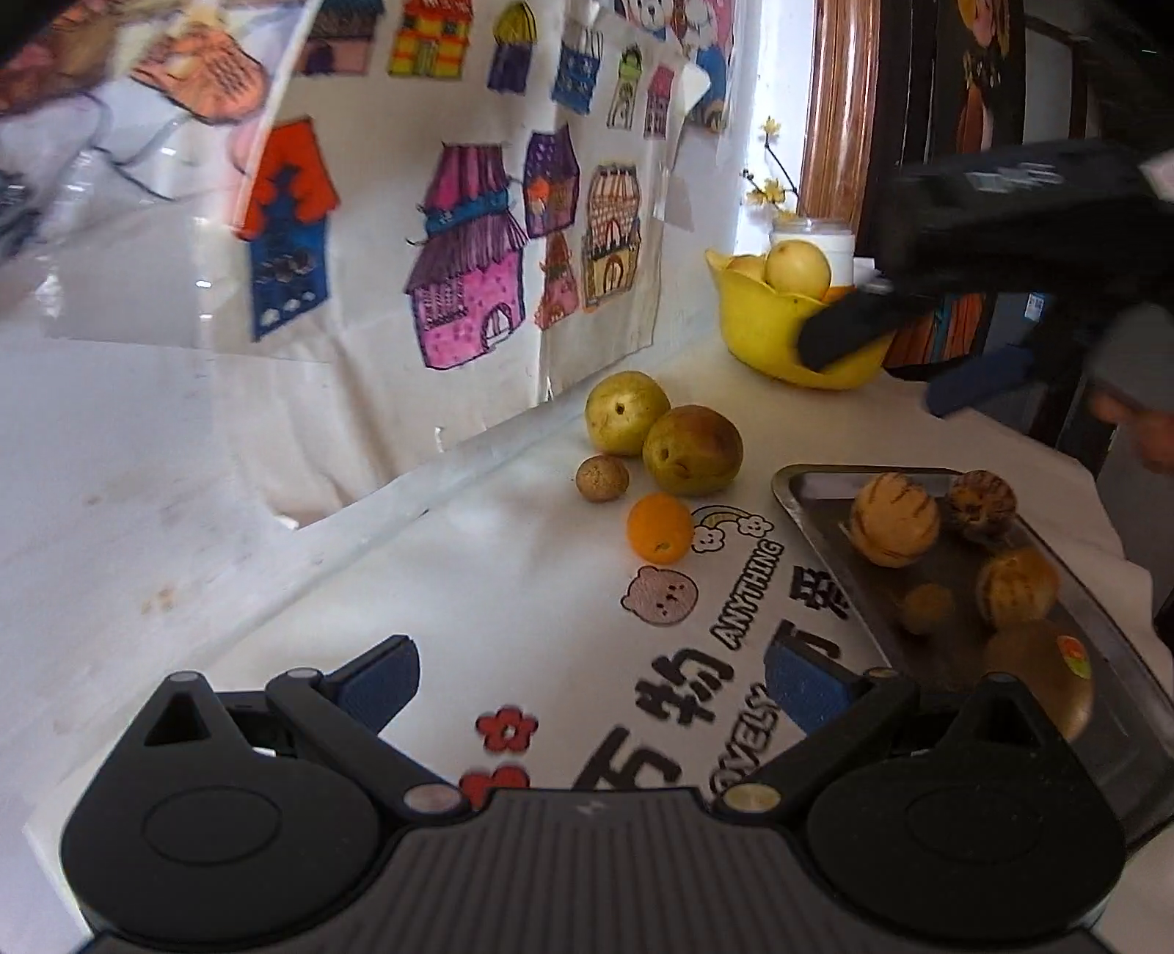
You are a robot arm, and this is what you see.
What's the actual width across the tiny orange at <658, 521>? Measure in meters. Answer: 0.032 meters
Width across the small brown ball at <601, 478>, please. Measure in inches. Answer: 1.2 inches
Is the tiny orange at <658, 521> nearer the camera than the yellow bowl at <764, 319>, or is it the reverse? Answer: the tiny orange
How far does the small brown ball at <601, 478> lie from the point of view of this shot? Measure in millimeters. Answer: 297 millimeters
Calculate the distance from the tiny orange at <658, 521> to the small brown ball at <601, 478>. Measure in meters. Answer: 0.057 meters
